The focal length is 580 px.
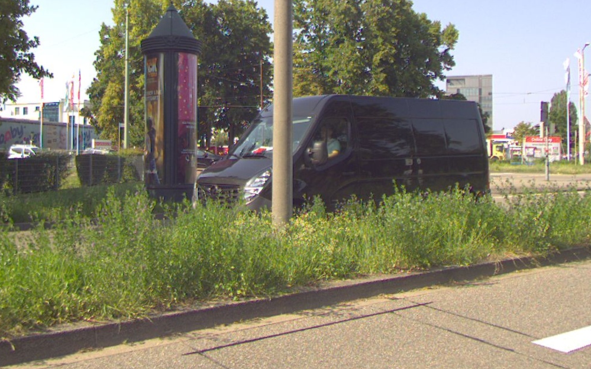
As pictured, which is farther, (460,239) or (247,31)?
(247,31)

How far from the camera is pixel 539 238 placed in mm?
8258

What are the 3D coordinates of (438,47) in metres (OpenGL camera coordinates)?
(16.80, 15.78, -72.19)

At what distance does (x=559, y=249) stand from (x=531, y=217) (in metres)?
0.70

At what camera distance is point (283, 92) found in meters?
6.25

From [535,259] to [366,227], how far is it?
7.86 ft

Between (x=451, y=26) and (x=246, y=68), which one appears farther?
(x=246, y=68)

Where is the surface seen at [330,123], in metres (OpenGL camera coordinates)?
(0.64, 1.12, -11.21)

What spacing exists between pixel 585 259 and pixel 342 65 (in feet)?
181

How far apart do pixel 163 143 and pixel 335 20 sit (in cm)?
5229

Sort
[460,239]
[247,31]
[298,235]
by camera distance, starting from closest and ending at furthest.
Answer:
[298,235] → [460,239] → [247,31]

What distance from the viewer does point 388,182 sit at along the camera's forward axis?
7459 mm

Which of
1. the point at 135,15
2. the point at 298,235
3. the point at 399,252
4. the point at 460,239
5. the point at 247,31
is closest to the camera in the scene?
the point at 298,235

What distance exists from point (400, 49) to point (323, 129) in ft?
191

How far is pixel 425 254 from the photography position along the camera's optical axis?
22.1 feet

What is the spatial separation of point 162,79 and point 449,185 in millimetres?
9226

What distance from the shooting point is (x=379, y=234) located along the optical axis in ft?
22.0

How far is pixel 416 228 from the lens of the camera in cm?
726

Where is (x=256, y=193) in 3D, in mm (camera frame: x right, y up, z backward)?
(-641, -130, -9408)

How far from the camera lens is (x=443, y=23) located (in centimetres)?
7193

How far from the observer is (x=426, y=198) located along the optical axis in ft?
26.4

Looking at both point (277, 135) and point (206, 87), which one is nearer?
point (277, 135)

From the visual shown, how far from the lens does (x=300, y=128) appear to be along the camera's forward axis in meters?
11.4
